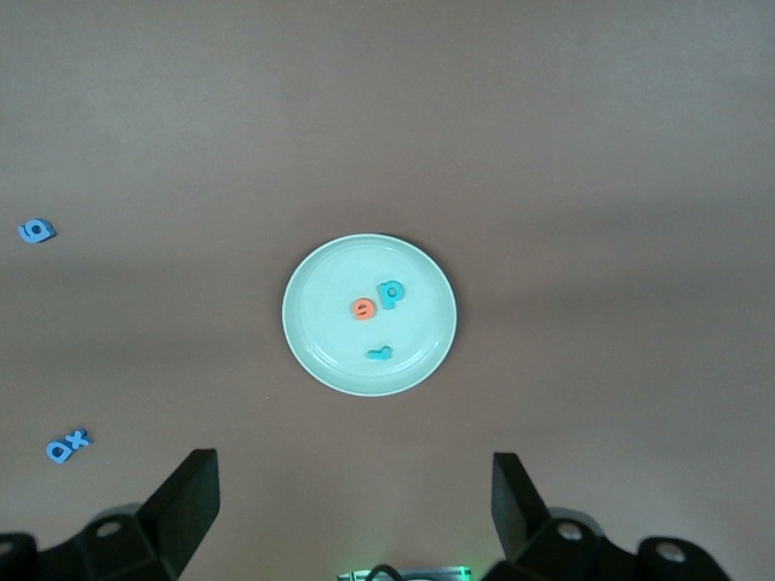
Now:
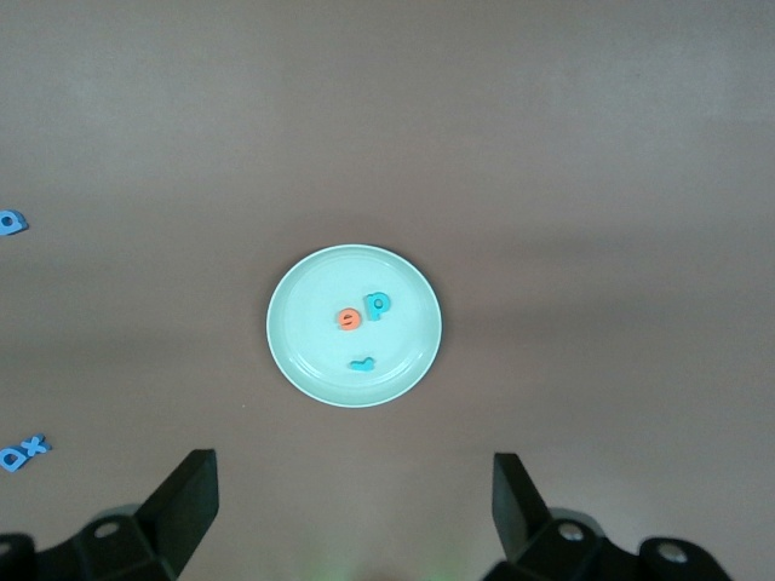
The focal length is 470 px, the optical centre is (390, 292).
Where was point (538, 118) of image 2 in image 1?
[547, 91]
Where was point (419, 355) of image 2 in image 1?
[436, 342]
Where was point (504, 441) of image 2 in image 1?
[528, 425]
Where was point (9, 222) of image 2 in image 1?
[38, 230]
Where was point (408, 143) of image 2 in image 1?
[413, 128]
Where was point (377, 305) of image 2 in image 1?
[390, 294]
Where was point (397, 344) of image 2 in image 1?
[414, 332]
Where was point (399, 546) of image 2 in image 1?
[427, 532]
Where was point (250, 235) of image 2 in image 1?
[261, 230]
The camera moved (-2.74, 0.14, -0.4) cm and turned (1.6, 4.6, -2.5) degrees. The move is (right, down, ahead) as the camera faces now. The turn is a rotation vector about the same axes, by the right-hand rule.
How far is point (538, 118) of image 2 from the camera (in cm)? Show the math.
Match in image 1: (547, 91)
Lens distortion: small
With the camera's turn undone = (547, 91) rotated by (-1.6, -4.6, 2.5) degrees = (513, 117)
Disparity in x = 513 - 538 = -25 px
Pixels from centre = 513 - 390 = 123 px
Depth = (focal length · move right - pixels from centre · move ahead) / disparity = (470 · (-2.74) - 123 · (-0.4)) / (-25) = (-1287.8 - (-49.2)) / (-25) = -1238.6 / (-25) = 49.5 cm
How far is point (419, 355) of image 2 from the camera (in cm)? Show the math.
Match in image 1: (436, 342)
Lens distortion: small
With the camera's turn undone = (436, 342) rotated by (-1.6, -4.6, 2.5) degrees = (396, 356)
Disparity in x = 396 - 419 = -23 px
Pixels from centre = 396 - 390 = 6 px
Depth = (focal length · move right - pixels from centre · move ahead) / disparity = (470 · (-2.74) - 6 · (-0.4)) / (-23) = (-1287.8 - (-2.4)) / (-23) = -1285.4 / (-23) = 55.9 cm
